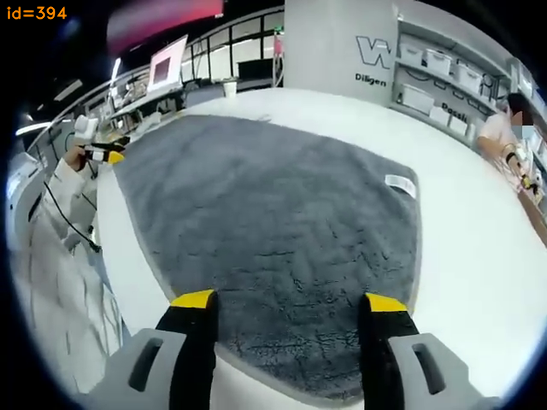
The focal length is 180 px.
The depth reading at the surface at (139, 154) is 317 mm.
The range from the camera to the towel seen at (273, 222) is 167 mm.
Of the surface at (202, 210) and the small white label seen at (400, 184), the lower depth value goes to the surface at (202, 210).
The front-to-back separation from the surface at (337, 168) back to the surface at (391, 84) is 1668 mm.
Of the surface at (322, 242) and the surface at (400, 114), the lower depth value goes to the surface at (322, 242).
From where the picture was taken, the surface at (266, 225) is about 165 mm away.
